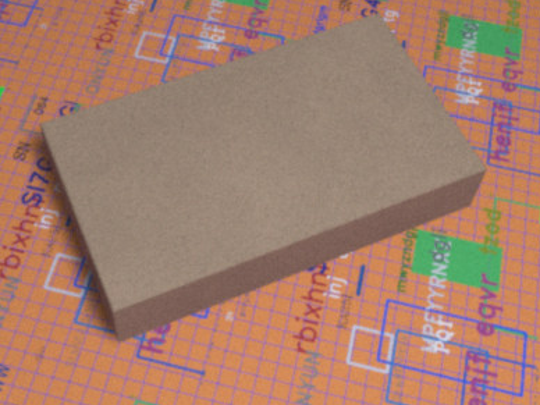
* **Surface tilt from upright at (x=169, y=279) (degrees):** 89
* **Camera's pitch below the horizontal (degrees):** 60
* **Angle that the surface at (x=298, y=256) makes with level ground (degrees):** 90
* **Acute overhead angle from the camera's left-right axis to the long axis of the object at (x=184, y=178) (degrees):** 25
